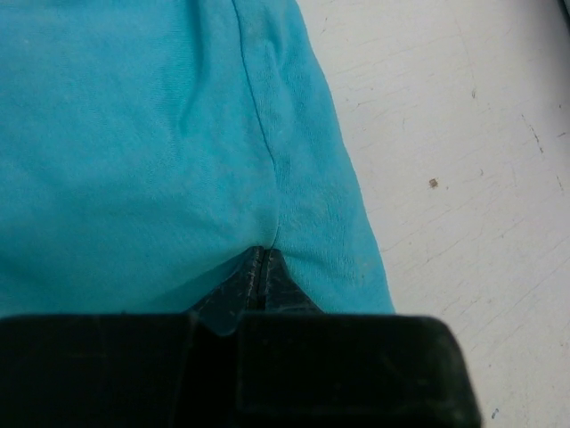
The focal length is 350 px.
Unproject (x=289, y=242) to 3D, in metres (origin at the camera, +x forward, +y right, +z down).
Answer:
(0.156, 0.005, 0.011)

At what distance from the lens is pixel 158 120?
0.468 ft

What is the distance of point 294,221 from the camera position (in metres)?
0.158

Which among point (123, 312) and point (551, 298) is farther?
point (551, 298)

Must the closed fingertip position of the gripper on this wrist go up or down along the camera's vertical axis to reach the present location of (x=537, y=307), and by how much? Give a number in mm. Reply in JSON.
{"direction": "down", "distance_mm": 43}

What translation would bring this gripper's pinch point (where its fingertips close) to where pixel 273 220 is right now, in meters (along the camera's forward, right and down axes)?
(0.005, 0.003, -0.015)

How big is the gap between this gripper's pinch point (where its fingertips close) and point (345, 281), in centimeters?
4.0

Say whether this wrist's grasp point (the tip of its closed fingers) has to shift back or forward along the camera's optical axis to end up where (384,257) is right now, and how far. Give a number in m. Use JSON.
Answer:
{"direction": "forward", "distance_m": 0.034}

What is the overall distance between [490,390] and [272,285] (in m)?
0.185

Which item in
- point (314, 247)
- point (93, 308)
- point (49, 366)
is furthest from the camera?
point (314, 247)

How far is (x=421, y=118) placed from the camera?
0.205 metres

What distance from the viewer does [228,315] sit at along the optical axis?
0.261 feet

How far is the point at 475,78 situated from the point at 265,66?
0.153 metres

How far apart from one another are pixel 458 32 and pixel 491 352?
0.203m

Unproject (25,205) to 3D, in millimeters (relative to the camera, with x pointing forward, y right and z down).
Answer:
(123, -90, -4)

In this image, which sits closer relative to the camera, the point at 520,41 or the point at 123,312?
the point at 123,312

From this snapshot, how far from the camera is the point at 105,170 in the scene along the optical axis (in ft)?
0.439

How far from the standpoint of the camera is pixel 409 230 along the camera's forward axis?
7.59 inches

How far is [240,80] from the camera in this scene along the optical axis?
15.6 centimetres

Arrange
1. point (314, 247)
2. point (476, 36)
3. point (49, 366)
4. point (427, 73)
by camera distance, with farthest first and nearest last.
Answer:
point (476, 36)
point (427, 73)
point (314, 247)
point (49, 366)

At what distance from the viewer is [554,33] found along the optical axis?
0.882 feet

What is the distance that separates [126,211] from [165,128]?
0.122ft

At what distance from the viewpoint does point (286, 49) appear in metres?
0.163

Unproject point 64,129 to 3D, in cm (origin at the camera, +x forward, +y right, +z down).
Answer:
(13.0, -8.0, -3.3)

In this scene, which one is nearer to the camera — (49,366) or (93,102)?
(49,366)

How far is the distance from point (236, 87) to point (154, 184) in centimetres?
5.6

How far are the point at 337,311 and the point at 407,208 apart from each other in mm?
74
